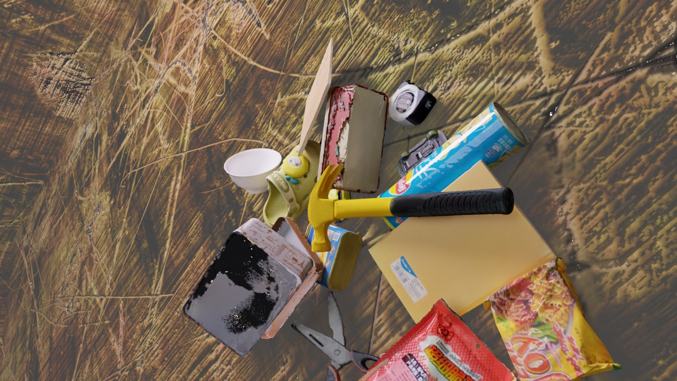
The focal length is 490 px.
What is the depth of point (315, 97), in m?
0.880
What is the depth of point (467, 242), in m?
0.620
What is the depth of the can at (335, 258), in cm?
79.8
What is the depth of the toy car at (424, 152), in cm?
71.6
